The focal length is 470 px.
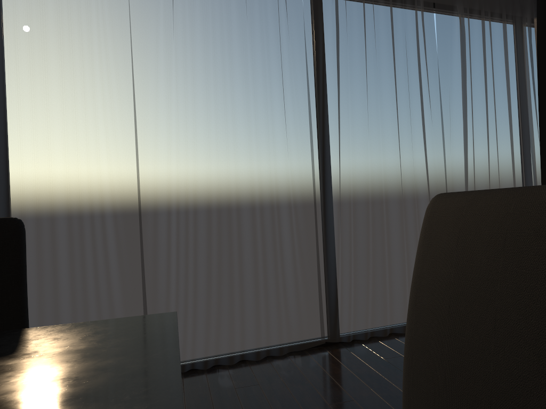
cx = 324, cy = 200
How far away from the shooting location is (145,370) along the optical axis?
0.58m

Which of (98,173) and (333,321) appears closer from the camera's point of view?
(98,173)

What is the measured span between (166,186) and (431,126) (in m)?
1.96

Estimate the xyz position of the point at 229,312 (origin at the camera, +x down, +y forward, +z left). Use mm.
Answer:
(694, 2878, 584)

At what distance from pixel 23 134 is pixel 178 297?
122 centimetres

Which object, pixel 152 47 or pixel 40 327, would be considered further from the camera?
pixel 152 47

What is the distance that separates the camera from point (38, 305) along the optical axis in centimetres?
252

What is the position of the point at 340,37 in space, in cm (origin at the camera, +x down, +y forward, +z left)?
(-114, 330, -11)

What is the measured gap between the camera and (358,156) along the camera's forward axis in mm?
3309

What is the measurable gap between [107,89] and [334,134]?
4.62 feet

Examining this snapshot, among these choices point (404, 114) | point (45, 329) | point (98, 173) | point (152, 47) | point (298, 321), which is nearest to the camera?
point (45, 329)

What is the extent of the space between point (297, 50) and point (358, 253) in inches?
56.9

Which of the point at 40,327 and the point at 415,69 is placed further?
the point at 415,69

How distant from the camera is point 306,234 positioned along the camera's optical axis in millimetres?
3120

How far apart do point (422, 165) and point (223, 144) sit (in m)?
1.48

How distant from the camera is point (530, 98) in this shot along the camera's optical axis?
3.92 m

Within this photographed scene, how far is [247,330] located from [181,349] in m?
0.41

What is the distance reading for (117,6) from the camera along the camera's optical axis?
2691 mm

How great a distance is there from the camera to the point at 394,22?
350cm

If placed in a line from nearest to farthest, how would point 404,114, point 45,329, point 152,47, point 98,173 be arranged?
point 45,329 → point 98,173 → point 152,47 → point 404,114

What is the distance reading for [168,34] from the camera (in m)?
2.75

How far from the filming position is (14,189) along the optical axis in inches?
97.3

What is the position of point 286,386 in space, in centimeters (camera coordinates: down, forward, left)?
(100, 251, 21)
